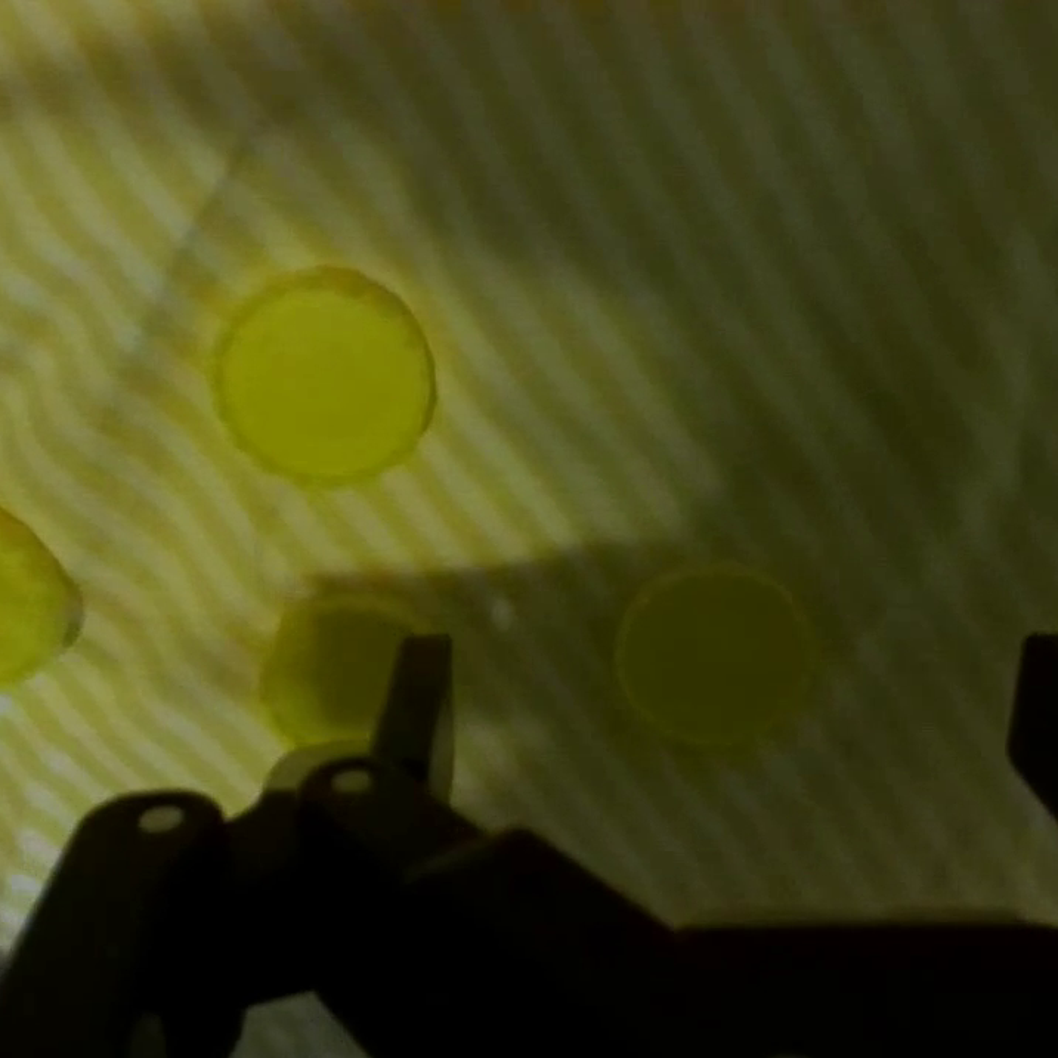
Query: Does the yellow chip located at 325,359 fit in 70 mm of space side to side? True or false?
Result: true
